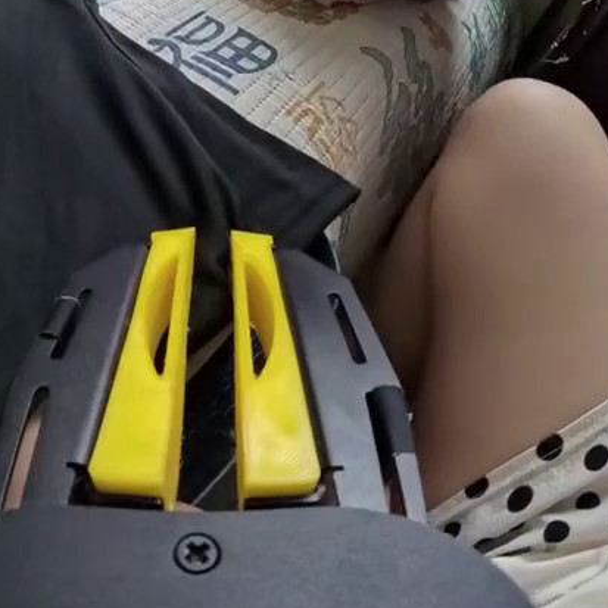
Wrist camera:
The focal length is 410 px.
Q1. Taking depth into account, what's the distance between the point at (114, 102) and the point at (278, 449)?
A1. 0.199 meters or so.

Q2. Determine whether the point at (81, 539) is located at a distance greater than 0.021 meters from the camera. Reply YES or NO.
A2. YES

Q3. How much distance lies between the point at (74, 393) and the point at (290, 468), point to point?
A3. Approximately 0.042 meters.

Q4. depth of the point at (74, 393)
A4. Somewhere near 0.069 meters.

Q5. Give the depth of the point at (217, 215) relative to the camera.
A5. Around 0.196 meters.

Q6. If you measured from the camera, how much farther would the point at (27, 164) be than the point at (290, 468)?
A6. Just about 0.093 meters.

